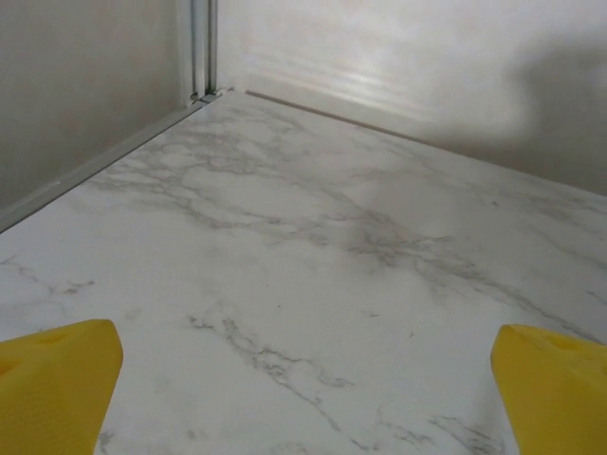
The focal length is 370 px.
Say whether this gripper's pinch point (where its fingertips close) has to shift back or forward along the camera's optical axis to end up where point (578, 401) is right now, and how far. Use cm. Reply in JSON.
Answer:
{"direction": "back", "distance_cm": 2.9}

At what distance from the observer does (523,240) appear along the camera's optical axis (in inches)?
12.60

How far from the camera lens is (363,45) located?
43.9 cm

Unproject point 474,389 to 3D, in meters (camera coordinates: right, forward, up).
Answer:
(0.095, 0.204, -0.090)

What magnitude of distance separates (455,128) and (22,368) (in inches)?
18.89

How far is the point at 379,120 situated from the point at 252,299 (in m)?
0.338

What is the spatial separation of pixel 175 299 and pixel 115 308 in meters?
0.033

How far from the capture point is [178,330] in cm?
20.4

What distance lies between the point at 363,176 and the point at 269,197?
103 mm

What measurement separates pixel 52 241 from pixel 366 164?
27.9 centimetres

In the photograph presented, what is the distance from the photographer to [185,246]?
10.00 inches

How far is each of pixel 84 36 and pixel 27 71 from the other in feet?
0.227

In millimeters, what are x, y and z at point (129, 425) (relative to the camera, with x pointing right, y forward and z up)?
(-77, 164, -89)

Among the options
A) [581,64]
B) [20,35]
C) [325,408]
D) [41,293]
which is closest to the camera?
[325,408]

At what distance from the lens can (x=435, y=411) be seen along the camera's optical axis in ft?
0.625

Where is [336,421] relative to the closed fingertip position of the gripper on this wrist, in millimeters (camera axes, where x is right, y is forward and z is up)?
(16, 84, -65)

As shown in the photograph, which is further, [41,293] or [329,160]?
[329,160]

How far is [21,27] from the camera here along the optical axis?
0.936 feet

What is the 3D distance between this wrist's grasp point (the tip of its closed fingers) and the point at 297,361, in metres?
0.115

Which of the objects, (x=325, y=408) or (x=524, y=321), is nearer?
(x=325, y=408)

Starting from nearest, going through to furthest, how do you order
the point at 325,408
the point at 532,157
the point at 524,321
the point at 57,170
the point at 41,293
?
the point at 325,408 < the point at 41,293 < the point at 524,321 < the point at 57,170 < the point at 532,157

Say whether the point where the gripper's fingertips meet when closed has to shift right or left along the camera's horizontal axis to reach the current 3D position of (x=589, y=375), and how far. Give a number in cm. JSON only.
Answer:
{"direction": "right", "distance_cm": 5.0}

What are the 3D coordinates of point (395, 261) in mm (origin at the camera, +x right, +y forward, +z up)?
(69, 275, -26)

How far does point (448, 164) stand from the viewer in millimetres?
412

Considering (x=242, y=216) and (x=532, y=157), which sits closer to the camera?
(x=242, y=216)

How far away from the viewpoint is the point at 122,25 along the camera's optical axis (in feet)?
1.251

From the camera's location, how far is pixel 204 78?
50.9 cm
